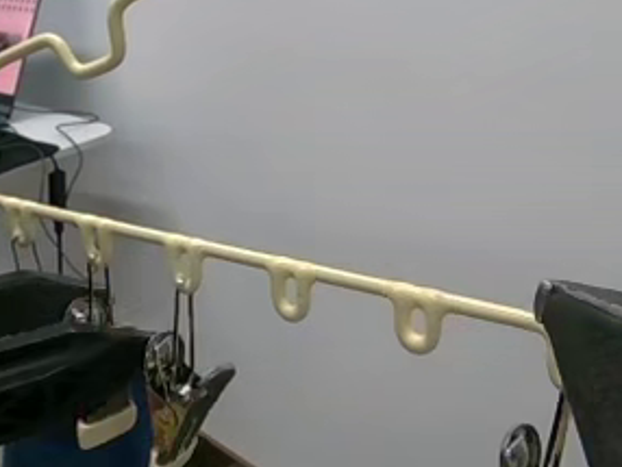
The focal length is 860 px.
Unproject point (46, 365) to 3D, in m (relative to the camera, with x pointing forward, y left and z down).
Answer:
(0.200, 0.064, 0.032)

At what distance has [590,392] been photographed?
0.10 m

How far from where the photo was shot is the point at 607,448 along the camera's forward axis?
99 millimetres

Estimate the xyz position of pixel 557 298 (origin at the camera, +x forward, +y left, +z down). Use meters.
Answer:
(0.111, -0.030, 0.008)

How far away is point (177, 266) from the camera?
234 millimetres

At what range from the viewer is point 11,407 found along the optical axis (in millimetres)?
195

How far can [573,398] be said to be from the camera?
108 millimetres

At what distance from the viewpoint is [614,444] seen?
97mm

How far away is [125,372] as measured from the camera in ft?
0.71

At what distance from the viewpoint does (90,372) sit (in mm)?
207

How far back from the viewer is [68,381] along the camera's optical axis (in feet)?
0.67
